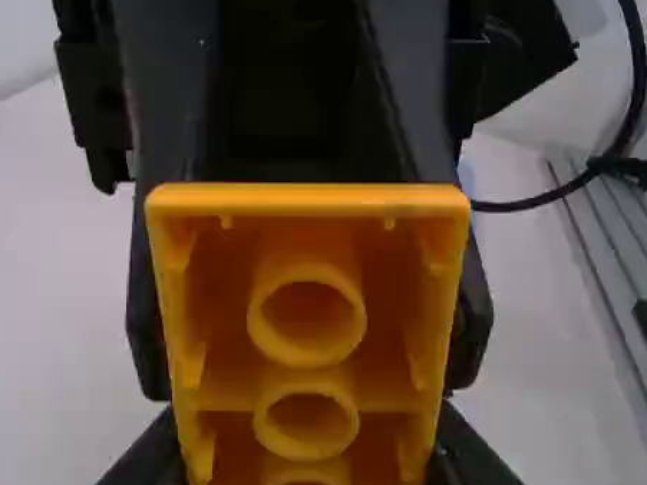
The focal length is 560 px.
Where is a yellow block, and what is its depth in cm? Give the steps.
Position in the image: (307, 296)
Endpoints: (169, 365), (445, 365)
Span in the image = 445 - 169 = 276 px
True span: about 3.2 cm
Depth = focal length * true span / span in the image = 560 * 3.2 / 276 = 6.5 cm
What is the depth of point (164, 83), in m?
0.085
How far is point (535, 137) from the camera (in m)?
0.909
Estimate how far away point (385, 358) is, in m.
0.071
